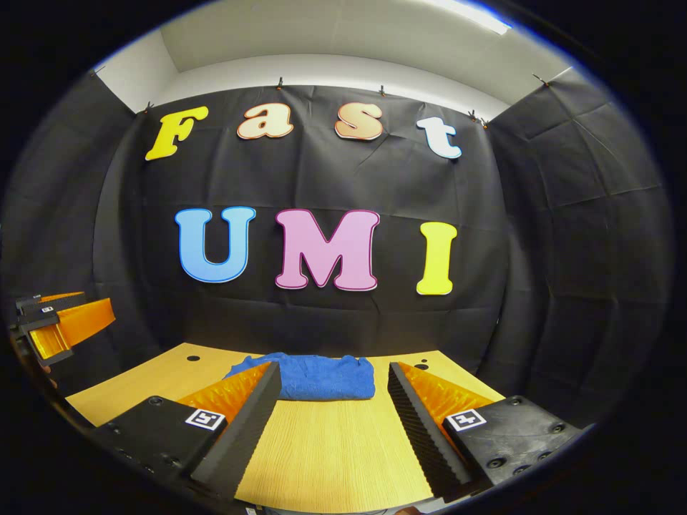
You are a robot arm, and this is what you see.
Operator: Which is at a greater distance from the camera, the spot at (307, 415) or the spot at (434, 236)?
A) the spot at (307, 415) B) the spot at (434, 236)
Robot: B) the spot at (434, 236)
Operator: Give the depth of the spot at (364, 129) relative to the camera.
A) 253.3 cm B) 41.8 cm C) 139.0 cm D) 76.3 cm
Robot: D) 76.3 cm
Operator: Range to the spot at (394, 218)?
A) 35.8 cm B) 77.5 cm C) 52.7 cm
Robot: B) 77.5 cm
Operator: In this picture, how far from the camera is the spot at (401, 249)?
A) 30.9 cm B) 78.2 cm C) 49.1 cm D) 19.4 cm
Robot: B) 78.2 cm
Operator: How far is the spot at (434, 236) located from the spot at (307, 415)?
A) 40.2 cm B) 76.4 cm
Robot: B) 76.4 cm
Operator: Along the viewing direction, how far away is the spot at (450, 112)?
A) 44.7 cm B) 81.1 cm
Robot: B) 81.1 cm
